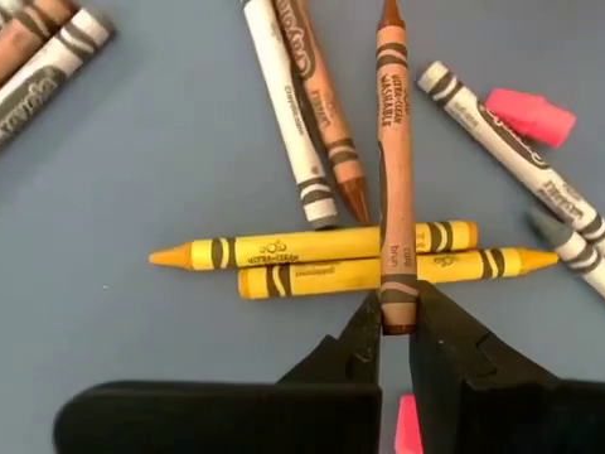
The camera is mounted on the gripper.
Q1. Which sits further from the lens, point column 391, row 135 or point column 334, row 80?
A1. Point column 334, row 80

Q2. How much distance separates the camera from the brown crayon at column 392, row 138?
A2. Approx. 0.099 m

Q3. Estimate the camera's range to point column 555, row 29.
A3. Approx. 0.123 m

